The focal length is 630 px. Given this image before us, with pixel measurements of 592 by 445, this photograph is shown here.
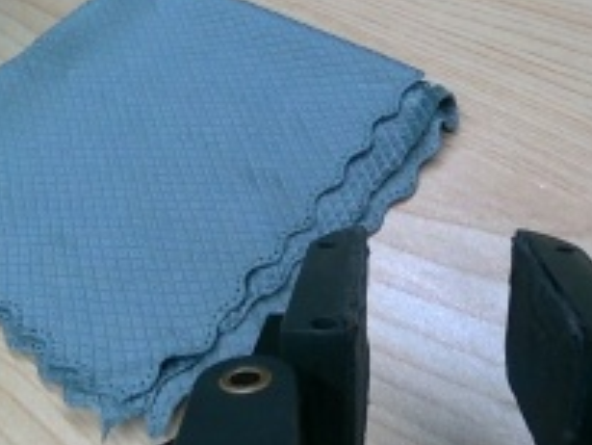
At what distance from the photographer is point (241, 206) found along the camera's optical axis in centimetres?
17.2

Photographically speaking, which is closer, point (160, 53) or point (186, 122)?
point (186, 122)

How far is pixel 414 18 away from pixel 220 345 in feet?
0.408

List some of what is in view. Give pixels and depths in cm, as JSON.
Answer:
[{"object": "cloth", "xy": [137, 160], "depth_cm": 19.0}]

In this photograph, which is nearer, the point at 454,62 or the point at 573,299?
the point at 573,299

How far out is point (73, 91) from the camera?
217mm

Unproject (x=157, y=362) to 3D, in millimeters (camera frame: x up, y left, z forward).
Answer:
(-32, 31, 146)

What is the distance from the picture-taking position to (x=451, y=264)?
14.8 cm

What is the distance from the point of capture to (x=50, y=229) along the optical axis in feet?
0.592

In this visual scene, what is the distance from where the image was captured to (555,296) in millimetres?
69

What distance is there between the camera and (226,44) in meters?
0.214

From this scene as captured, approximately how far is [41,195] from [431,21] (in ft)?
0.423

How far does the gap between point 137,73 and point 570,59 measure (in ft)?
0.447

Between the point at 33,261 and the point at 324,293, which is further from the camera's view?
the point at 33,261

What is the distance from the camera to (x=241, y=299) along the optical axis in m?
0.152

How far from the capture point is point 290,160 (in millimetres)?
178

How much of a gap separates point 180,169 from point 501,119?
3.58 inches

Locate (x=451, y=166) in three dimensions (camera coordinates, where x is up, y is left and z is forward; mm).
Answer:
(15, -42, 166)
